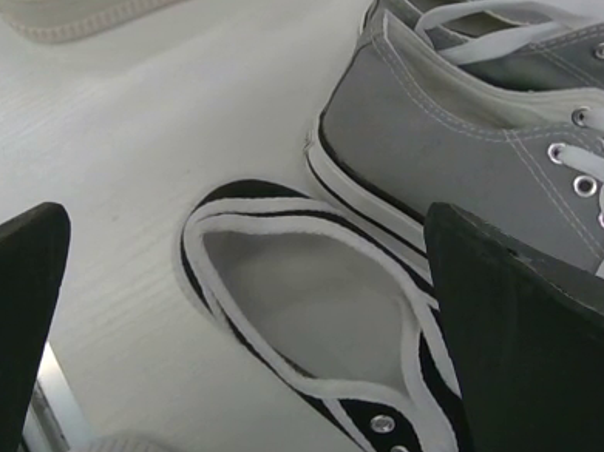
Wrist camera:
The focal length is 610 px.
If something struck the grey shoe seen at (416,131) on its left as seen in the photo, would the grey shoe move toward the middle or the edge of the frame? the edge
Reading the image from its top edge downward, does the grey shoe come before the black-and-white sneaker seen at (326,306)? yes
In a Cartesian frame with y pointing up over the image, would subtracting the y of the black-and-white sneaker from the y of the grey shoe give a positive or negative number? positive
